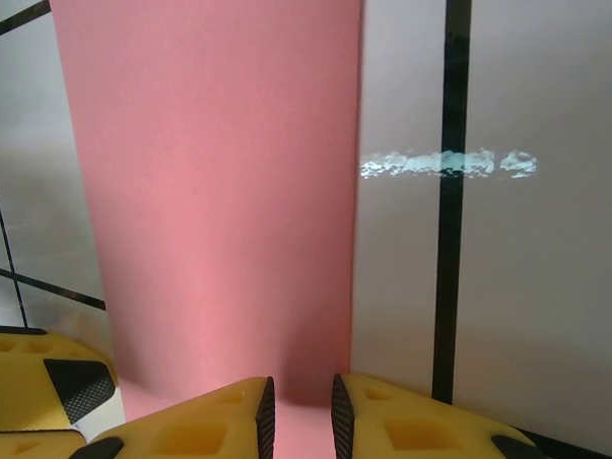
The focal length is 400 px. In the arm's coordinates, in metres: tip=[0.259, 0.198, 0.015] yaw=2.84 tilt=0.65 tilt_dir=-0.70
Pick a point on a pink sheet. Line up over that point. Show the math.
Pink sheet: pixel (213, 107)
Spot straight below the gripper: (316, 385)
Offset right in the image: about -0.027 m
Offset up in the image: about 0.066 m
Image right, in the arm's axes = (cos(yaw), sin(yaw)) = (cos(2.84), sin(2.84)) = (-0.955, 0.297)
Image up, in the arm's axes = (-sin(yaw), cos(yaw)) = (-0.297, -0.955)
Move = offset right * image right + offset up * image up = -0.027 * (-0.955, 0.297) + 0.066 * (-0.297, -0.955) = (0.006, -0.071) m
Target = tip + move = (0.259, 0.198) + (0.006, -0.071) = (0.265, 0.127) m
Length of the move = sqrt(0.006^2 + (-0.071)^2) = 0.071 m
Lined up before the move (within 0.02 m)? 0.071 >= 0.02, so no
